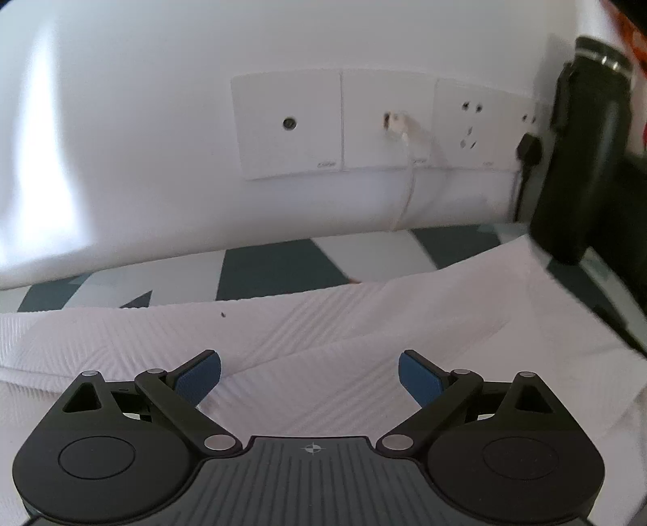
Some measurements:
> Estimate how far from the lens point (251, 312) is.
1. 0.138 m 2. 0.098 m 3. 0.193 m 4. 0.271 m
3
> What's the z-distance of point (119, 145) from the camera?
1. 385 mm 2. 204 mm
2
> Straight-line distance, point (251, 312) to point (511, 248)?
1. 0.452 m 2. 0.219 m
2
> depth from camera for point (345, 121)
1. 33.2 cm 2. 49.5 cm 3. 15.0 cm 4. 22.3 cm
4
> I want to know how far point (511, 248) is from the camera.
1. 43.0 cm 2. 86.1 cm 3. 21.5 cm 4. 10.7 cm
3
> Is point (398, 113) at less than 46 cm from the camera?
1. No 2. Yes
2
